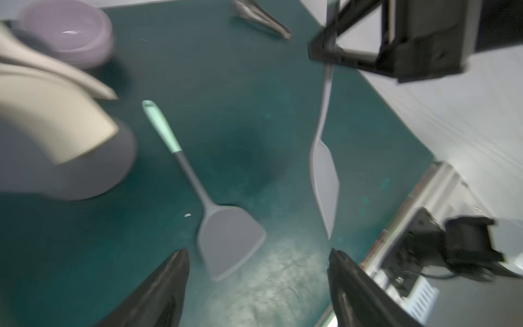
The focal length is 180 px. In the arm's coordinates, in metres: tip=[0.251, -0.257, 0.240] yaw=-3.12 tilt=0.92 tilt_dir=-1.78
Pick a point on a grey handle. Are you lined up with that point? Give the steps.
Grey handle: at (207, 203)
Where the gripper would land if it went straight down: (220, 251)
Error right in the picture ≈ -0.025 m
Error up in the picture ≈ 0.068 m
Picture right, in the arm's axes = (cos(yaw), sin(yaw)) = (cos(-3.12), sin(-3.12)) = (-1.000, -0.022)
Picture up, in the arm's axes = (-sin(yaw), cos(yaw)) = (0.022, -1.000)
Move = error right × picture right + error up × picture up = -0.025 × (-1.000, -0.022) + 0.068 × (0.022, -1.000) = (0.026, -0.067) m
New position = tip + move = (0.251, -0.257) + (0.026, -0.067) = (0.277, -0.324) m
Length of the move = √(0.026² + (-0.067)²) = 0.072 m
Lined up (within 0.02 m)? 0.072 ≥ 0.02, so no
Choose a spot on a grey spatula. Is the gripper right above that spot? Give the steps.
Grey spatula: at (231, 235)
Where the gripper would land if it went straight down: (220, 251)
Error right in the picture ≈ 0.015 m
Error up in the picture ≈ 0.021 m
Picture right, in the arm's axes = (cos(yaw), sin(yaw)) = (cos(-3.12), sin(-3.12)) = (-1.000, -0.022)
Picture up, in the arm's axes = (-sin(yaw), cos(yaw)) = (0.022, -1.000)
Move = error right × picture right + error up × picture up = 0.015 × (-1.000, -0.022) + 0.021 × (0.022, -1.000) = (-0.015, -0.021) m
New position = tip + move = (0.251, -0.257) + (-0.015, -0.021) = (0.236, -0.278) m
Length of the move = √((-0.015)² + (-0.021)²) = 0.026 m
Lined up (within 0.02 m)? 0.026 ≥ 0.02, so no
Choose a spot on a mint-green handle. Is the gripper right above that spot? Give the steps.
Mint-green handle: at (153, 112)
Where the gripper would land if it went straight down: (220, 251)
Error right in the picture ≈ -0.137 m
Error up in the picture ≈ 0.216 m
Picture right, in the arm's axes = (cos(yaw), sin(yaw)) = (cos(-3.12), sin(-3.12)) = (-1.000, -0.022)
Picture up, in the arm's axes = (-sin(yaw), cos(yaw)) = (0.022, -1.000)
Move = error right × picture right + error up × picture up = -0.137 × (-1.000, -0.022) + 0.216 × (0.022, -1.000) = (0.142, -0.213) m
New position = tip + move = (0.251, -0.257) + (0.142, -0.213) = (0.393, -0.470) m
Length of the move = √(0.142² + (-0.213)²) = 0.256 m
Lined up (within 0.02 m)? 0.256 ≥ 0.02, so no
